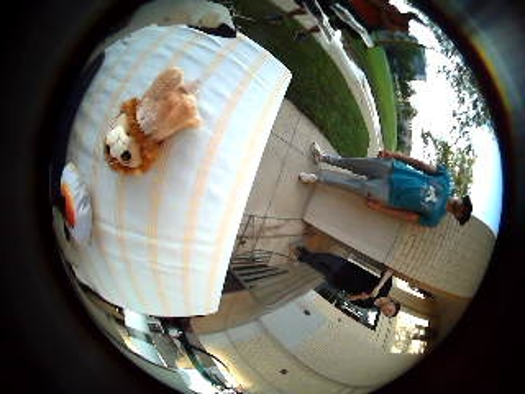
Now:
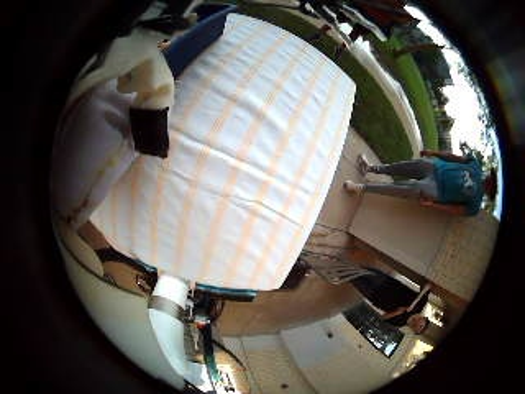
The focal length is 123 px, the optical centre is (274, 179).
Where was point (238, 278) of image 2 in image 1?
[176, 309]
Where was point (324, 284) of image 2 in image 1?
[288, 270]
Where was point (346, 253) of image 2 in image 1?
[305, 239]
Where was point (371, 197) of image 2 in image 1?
[324, 188]
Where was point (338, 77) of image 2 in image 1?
[259, 65]
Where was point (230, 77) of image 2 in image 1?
out of view
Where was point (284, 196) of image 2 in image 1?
[178, 255]
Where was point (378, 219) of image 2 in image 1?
[331, 208]
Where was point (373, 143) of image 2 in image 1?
[328, 132]
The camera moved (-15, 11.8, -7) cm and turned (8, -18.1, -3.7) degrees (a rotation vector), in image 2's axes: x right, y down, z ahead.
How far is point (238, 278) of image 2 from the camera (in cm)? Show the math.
In image 1: (176, 309)
Lens distortion: too large to triangulate
Estimated depth ~ 25.0 cm
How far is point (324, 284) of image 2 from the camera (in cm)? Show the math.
In image 1: (288, 270)
Lens distortion: too large to triangulate
Estimated depth ~ 148.0 cm
